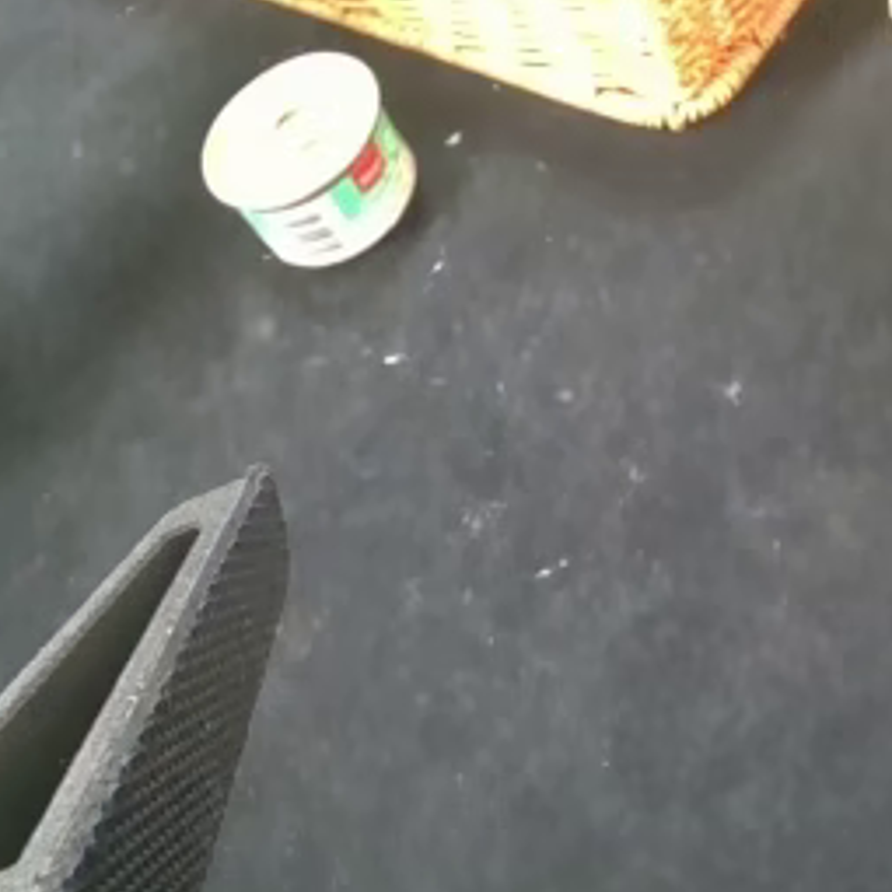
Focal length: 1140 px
Operator: Would you mind estimating how wide the tin can is?
Robot: 0.062 m
